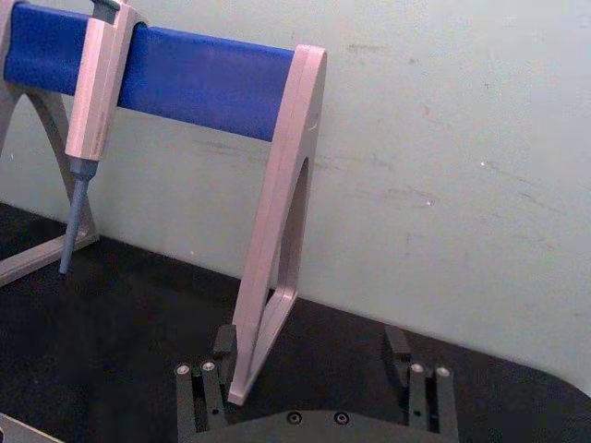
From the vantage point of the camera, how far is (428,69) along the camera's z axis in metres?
0.336

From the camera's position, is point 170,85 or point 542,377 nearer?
point 170,85

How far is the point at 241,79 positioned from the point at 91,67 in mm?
109

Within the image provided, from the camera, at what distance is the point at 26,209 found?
0.529m

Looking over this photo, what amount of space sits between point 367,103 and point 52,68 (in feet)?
0.933

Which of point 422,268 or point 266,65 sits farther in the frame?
point 422,268

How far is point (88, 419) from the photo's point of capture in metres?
0.267

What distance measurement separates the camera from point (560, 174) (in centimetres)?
33.7

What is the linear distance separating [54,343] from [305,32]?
37.2cm

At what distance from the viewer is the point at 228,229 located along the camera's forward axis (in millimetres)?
453

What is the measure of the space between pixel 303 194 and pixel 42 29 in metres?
0.263

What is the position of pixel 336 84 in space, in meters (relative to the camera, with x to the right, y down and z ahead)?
(0.043, -0.137, 0.361)

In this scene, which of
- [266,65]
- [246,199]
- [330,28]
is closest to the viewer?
[266,65]

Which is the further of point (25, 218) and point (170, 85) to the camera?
point (25, 218)

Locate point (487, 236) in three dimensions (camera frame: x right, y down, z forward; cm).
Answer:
(19.9, 1.5, 37.2)

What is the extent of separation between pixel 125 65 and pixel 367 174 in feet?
0.800

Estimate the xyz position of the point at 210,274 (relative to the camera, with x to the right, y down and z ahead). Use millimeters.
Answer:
(-105, 67, 459)

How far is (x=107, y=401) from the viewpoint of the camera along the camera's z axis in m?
0.282

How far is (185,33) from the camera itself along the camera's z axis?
284mm

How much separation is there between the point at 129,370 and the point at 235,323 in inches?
4.32

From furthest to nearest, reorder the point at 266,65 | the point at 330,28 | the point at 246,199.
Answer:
1. the point at 246,199
2. the point at 330,28
3. the point at 266,65

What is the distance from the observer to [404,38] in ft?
1.092

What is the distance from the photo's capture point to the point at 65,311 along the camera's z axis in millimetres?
360
